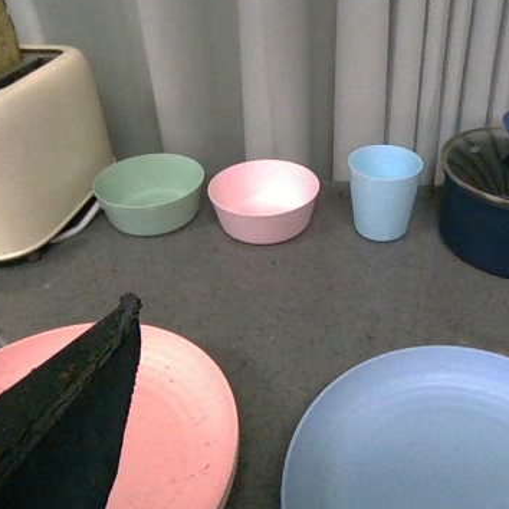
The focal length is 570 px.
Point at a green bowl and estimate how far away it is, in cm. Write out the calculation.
Pixel: (148, 191)
Edges: (97, 195), (200, 195)
Span in pixels = 200 - 97 = 103 px
Physical span ≈ 10.9 cm
Depth = focal length · physical span / span in pixels = 570 · 10.9 / 103 = 60.3 cm
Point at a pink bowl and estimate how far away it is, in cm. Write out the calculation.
Pixel: (263, 200)
Edges: (212, 202), (315, 202)
Span in pixels = 315 - 212 = 103 px
Physical span ≈ 11.2 cm
Depth = focal length · physical span / span in pixels = 570 · 11.2 / 103 = 62.0 cm
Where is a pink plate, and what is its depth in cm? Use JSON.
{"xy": [189, 419], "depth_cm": 38.8}
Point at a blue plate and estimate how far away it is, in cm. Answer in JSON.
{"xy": [469, 447], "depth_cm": 38.3}
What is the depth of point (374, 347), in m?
0.47
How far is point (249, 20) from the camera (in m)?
0.60
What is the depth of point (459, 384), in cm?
42.2
